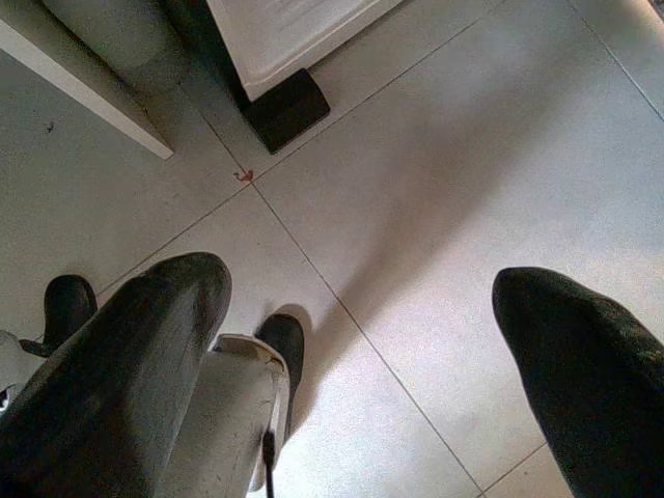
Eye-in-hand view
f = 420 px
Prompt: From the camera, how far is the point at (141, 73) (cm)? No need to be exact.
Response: 59

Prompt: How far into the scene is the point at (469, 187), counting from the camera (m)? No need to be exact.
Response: 0.64

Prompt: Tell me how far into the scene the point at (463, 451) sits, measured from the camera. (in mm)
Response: 609

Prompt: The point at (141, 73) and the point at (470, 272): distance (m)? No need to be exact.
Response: 0.55

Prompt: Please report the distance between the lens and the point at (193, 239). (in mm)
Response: 624

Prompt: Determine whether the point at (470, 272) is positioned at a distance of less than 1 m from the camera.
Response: Yes.

